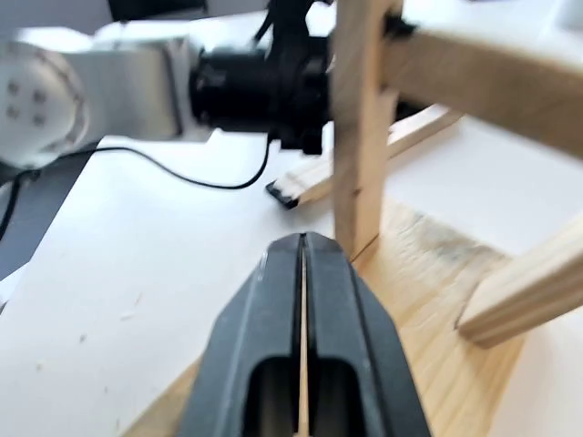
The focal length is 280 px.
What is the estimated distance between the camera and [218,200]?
267 mm

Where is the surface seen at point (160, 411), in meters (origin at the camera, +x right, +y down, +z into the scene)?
(-0.078, 0.104, 0.159)

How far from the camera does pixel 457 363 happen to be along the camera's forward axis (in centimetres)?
15.6

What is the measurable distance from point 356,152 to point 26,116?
0.183m

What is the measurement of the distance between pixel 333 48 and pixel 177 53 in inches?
3.53

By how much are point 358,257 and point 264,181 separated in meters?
0.126

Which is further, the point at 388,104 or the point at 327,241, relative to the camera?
the point at 388,104

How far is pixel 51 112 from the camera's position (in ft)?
0.500

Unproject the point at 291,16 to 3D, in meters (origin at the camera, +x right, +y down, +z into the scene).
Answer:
(-0.004, -0.129, 0.167)

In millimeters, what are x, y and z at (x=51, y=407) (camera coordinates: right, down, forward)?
(-148, 106, 164)

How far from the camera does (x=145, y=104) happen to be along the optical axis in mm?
166

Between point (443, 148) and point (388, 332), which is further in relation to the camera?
point (443, 148)

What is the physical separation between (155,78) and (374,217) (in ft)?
0.539

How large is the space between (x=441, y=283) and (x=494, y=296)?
0.037m

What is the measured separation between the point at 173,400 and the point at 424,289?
0.555ft

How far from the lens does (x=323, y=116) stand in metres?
0.184

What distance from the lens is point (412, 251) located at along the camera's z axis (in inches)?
8.11

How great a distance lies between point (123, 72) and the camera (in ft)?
0.510

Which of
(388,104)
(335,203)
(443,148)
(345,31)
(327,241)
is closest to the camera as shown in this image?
(327,241)

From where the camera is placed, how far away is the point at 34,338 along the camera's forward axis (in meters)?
0.193

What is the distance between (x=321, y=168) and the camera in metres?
0.268

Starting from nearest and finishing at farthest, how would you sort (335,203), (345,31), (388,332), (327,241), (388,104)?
(388,332), (327,241), (345,31), (388,104), (335,203)

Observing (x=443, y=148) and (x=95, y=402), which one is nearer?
(x=95, y=402)
